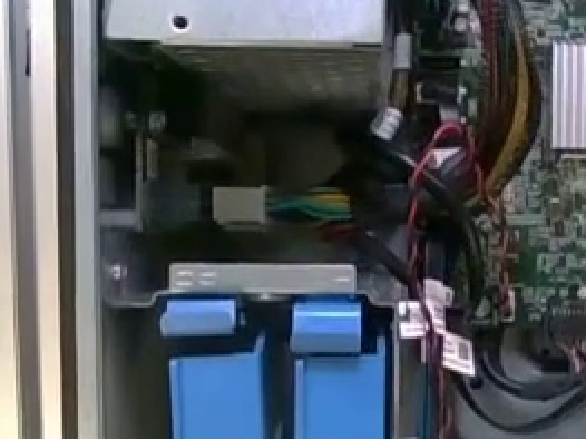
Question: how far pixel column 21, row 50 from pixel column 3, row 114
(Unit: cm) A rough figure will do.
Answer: 3

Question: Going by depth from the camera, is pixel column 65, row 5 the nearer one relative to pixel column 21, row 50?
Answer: Yes.

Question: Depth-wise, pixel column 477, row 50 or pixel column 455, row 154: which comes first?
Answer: pixel column 455, row 154

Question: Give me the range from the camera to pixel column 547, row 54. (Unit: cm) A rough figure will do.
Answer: 33

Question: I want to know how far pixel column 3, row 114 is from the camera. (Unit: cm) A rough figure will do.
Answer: 39

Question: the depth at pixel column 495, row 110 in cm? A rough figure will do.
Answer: 28

